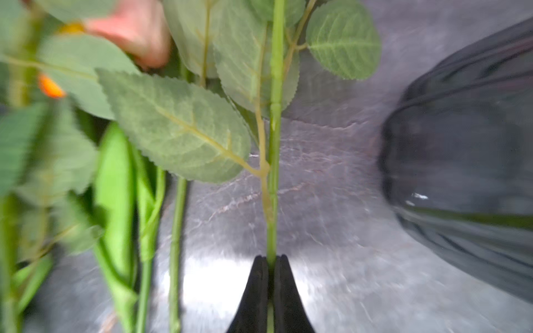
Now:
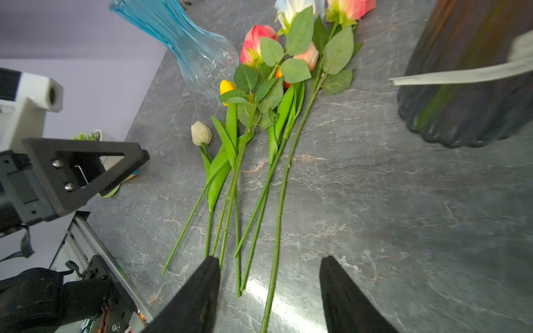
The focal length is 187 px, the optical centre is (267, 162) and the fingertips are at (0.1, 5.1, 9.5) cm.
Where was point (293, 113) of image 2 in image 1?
[147, 199]
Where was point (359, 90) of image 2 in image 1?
[290, 120]
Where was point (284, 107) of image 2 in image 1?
[113, 190]
